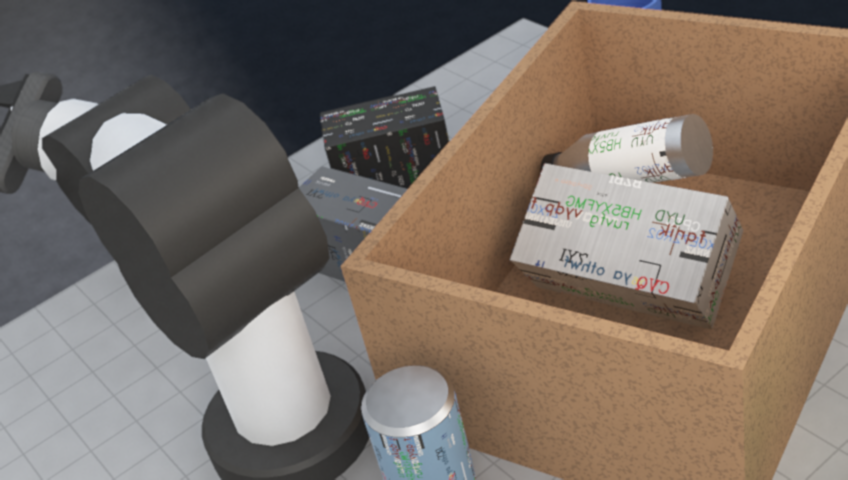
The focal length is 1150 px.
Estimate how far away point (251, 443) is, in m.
0.906
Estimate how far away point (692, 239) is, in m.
0.913
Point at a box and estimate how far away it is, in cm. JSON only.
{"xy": [629, 244], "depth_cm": 93.4}
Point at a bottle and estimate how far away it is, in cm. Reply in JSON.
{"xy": [643, 151], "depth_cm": 95.9}
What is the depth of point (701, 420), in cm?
73.9
